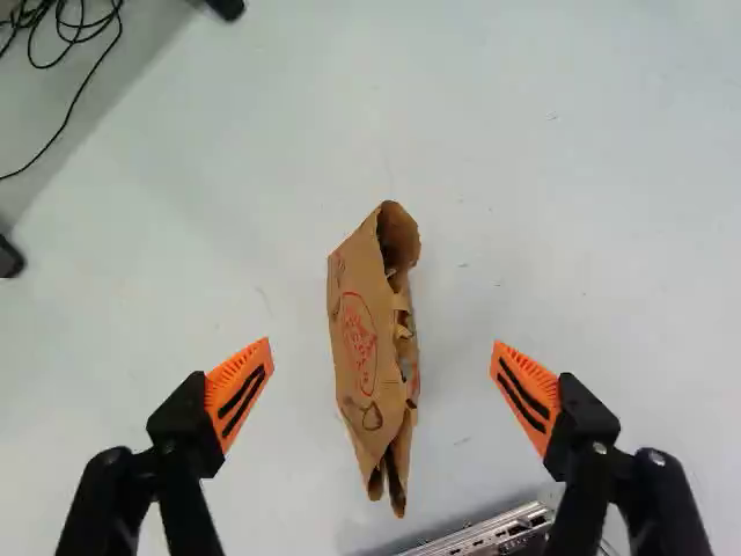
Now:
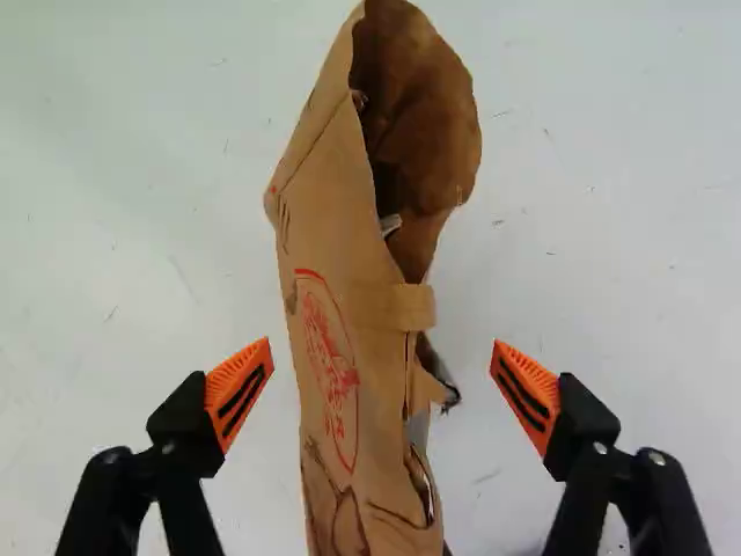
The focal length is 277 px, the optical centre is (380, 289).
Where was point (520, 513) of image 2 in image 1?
[489, 471]
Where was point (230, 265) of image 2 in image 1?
[295, 293]
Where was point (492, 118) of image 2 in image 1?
[456, 203]
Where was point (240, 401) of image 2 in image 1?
on the gripper
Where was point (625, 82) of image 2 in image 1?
[541, 178]
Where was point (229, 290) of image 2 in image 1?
[293, 308]
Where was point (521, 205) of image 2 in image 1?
[477, 255]
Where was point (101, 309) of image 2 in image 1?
[212, 320]
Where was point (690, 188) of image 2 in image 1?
[592, 241]
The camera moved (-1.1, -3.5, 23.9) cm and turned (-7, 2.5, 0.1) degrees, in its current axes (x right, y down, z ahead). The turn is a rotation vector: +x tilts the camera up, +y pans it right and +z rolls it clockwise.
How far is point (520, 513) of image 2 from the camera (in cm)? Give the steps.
In image 1: (489, 471)
Lens distortion: small
Without the rotation = (489, 471) rotated by (7, -2.5, -0.1) degrees = (469, 423)
Disparity in y = 423 − 513 = -90 px
Pixels from centre = 423 − 289 = 134 px
Depth = (focal length × move down − pixels from centre × move ahead) ÷ disparity = (277 × (-3.5) − 134 × 23.9) ÷ (-90) = (-969.5 − 3202.6) ÷ (-90) = -4172.1 ÷ (-90) = 46.4 cm
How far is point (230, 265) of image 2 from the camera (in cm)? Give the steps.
In image 1: (295, 293)
Lens distortion: small
Without the rotation = (295, 293) rotated by (7, -2.5, -0.1) degrees = (281, 259)
Disparity in x = 281 − 230 = 51 px
Pixels from centre = 281 − 380 = -99 px
Depth = (focal length × move right − pixels from centre × move ahead) ÷ disparity = (277 × (-1.1) − (-99) × 23.9) ÷ 51 = (-304.7 − (-2366.1)) ÷ 51 = 2061.4 ÷ 51 = 40.4 cm
